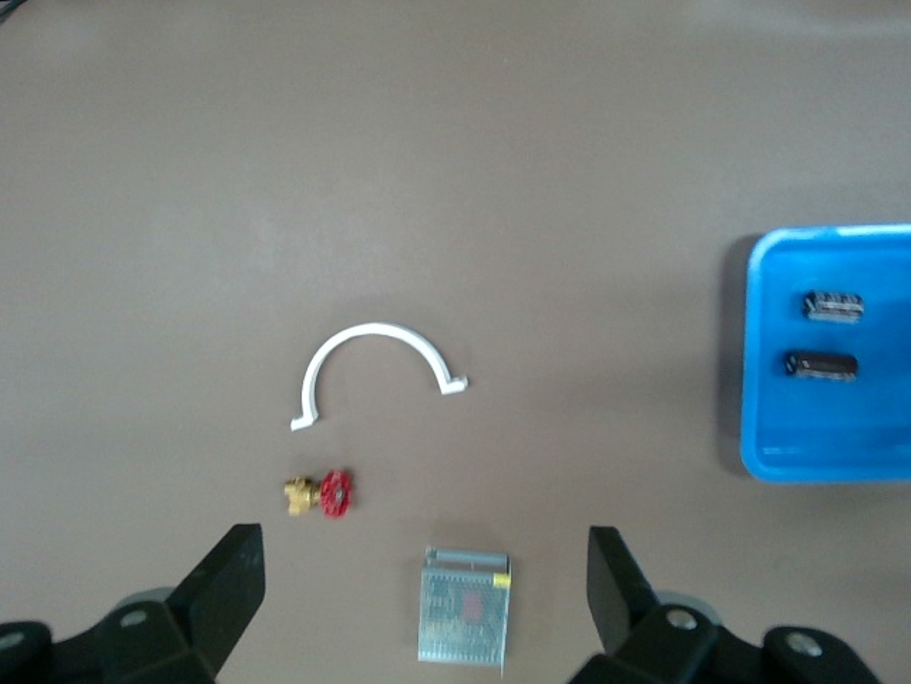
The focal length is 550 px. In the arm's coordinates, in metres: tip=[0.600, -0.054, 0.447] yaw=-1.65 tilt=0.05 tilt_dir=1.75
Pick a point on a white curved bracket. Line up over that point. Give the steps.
White curved bracket: pixel (450, 385)
Going straight down, the gripper lands at: (472, 363)
Offset right in the picture ~ -0.022 m
Offset up in the picture ~ -0.022 m
Picture right, in the arm's axes = (cos(yaw), sin(yaw)) = (cos(-1.65), sin(-1.65)) = (-0.079, -0.997)
Picture up, in the arm's axes = (-sin(yaw), cos(yaw)) = (0.997, -0.079)
Move = offset right * picture right + offset up * picture up = -0.022 * (-0.079, -0.997) + (-0.022) * (0.997, -0.079) = (-0.020, 0.024) m
Goal = tip + move = (0.600, -0.054) + (-0.020, 0.024) = (0.580, -0.030) m
Distance to move = sqrt((-0.020)**2 + 0.024**2) = 0.031 m
Lined up before the move (within 0.02 m)? 0.031 >= 0.02, so no
